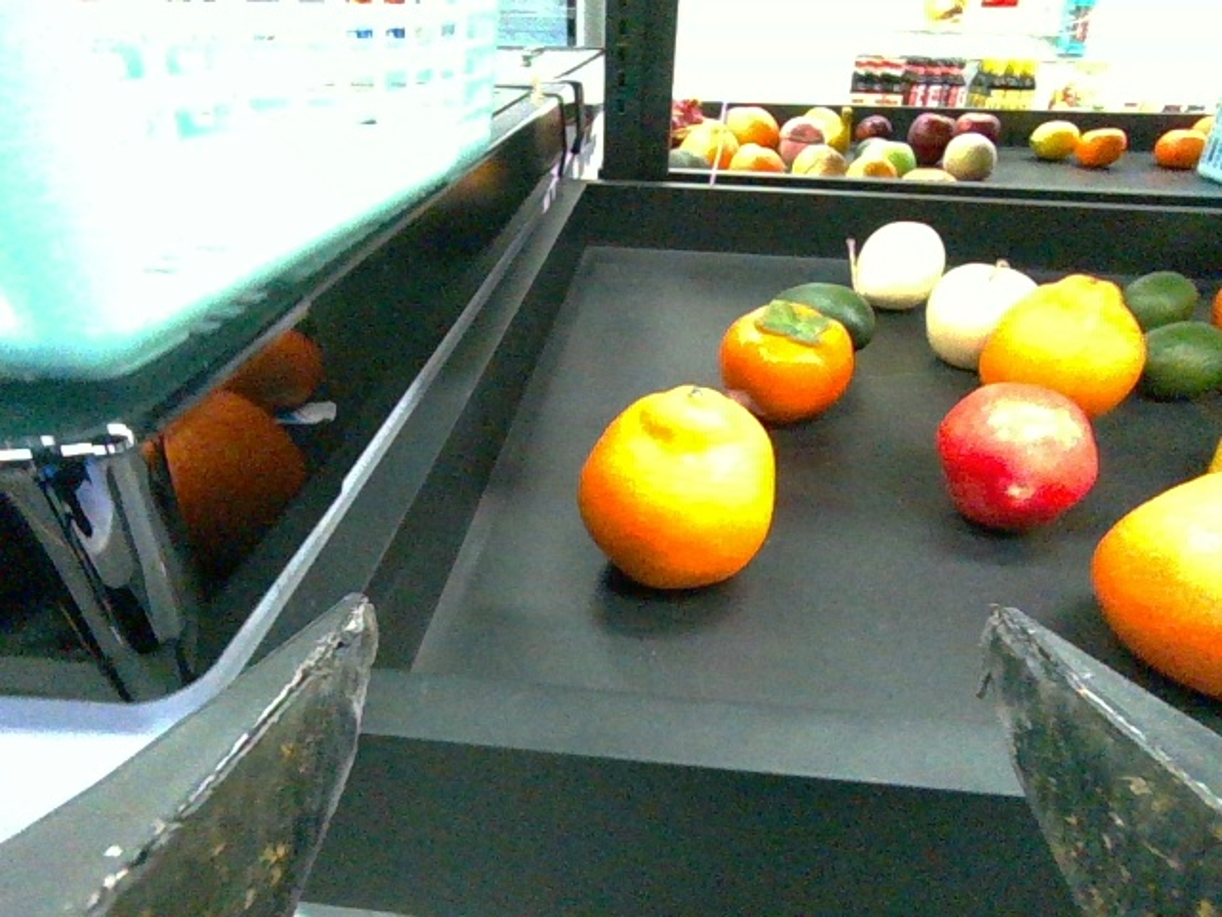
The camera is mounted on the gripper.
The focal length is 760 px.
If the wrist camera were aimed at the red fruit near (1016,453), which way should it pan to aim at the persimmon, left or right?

Left

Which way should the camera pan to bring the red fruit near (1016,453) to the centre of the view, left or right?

Right

